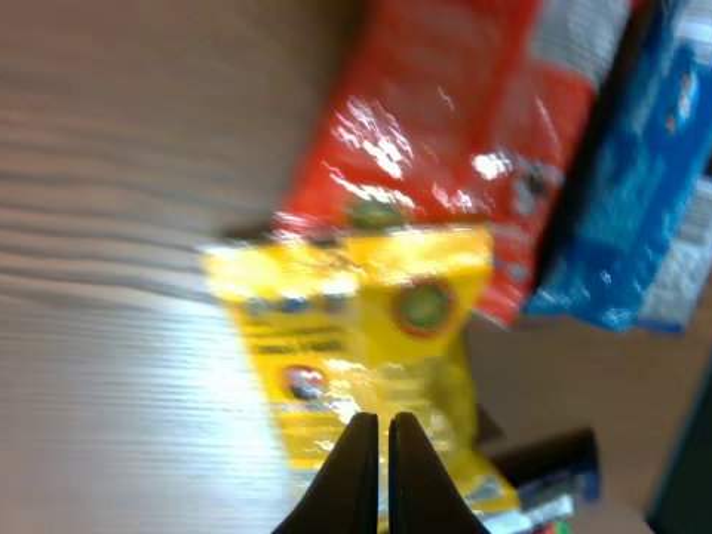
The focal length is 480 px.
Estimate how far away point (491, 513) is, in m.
0.25
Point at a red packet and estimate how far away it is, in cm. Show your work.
Position in the image: (444, 147)
Opposite edges: (347, 68), (569, 163)
Size in the image = √((569 − 347)² + (163 − 68)²) = 241 px
Physical size ≈ 9.2 cm
Distance = focal length × physical size / size in the image = 480 × 9.2 / 241 = 18.3 cm
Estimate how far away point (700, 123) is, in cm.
18.2
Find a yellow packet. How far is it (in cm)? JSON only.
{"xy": [349, 309], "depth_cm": 19.8}
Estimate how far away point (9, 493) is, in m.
0.23
